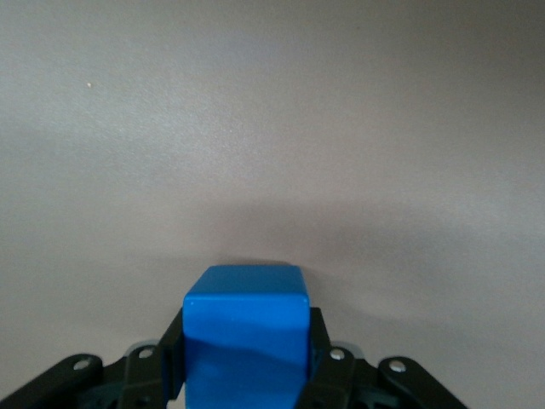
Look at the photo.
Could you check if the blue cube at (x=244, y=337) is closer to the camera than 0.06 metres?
nope
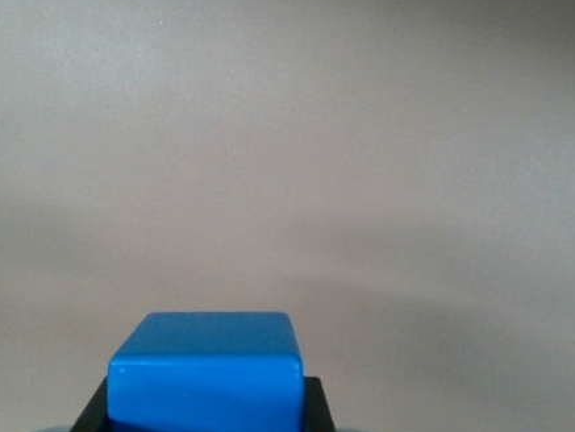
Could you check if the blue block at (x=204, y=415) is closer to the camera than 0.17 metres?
yep
